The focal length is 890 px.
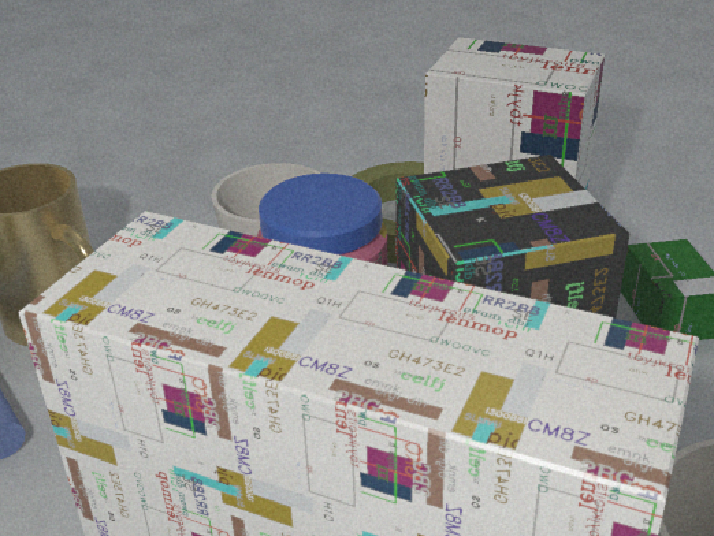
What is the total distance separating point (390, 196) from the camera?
719 millimetres

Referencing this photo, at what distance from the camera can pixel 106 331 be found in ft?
0.798

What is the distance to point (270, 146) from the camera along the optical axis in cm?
80.8

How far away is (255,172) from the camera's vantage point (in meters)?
0.573

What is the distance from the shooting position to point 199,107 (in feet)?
2.902

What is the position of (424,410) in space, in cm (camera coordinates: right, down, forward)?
(1.6, 3.4, 21.4)

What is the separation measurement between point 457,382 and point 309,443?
0.041 metres

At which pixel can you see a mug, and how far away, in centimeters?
(26, 237), 53.4 centimeters

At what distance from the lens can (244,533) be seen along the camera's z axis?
265 mm

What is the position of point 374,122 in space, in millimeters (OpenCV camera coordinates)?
(16, -139, 845)

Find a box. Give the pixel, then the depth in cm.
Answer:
(675, 289), 54.6 cm

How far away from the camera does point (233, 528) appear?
26.6cm

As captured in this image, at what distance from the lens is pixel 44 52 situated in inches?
40.25
